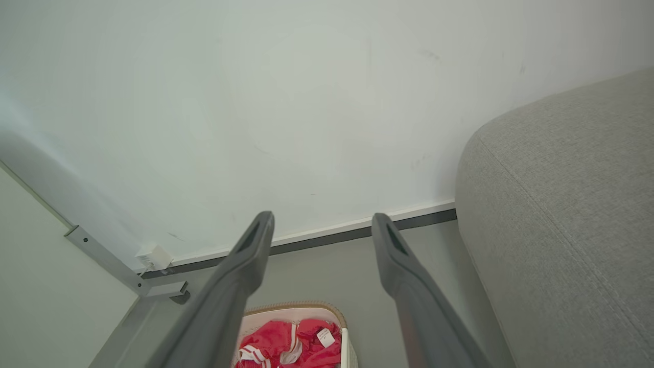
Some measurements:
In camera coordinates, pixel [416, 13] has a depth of 42.8cm.
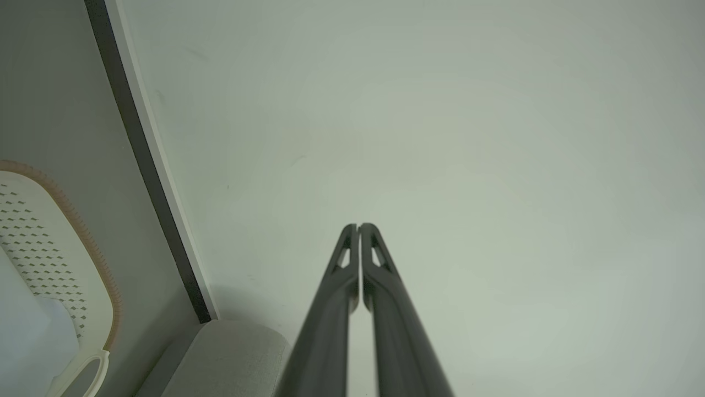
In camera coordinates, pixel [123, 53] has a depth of 48.8cm.
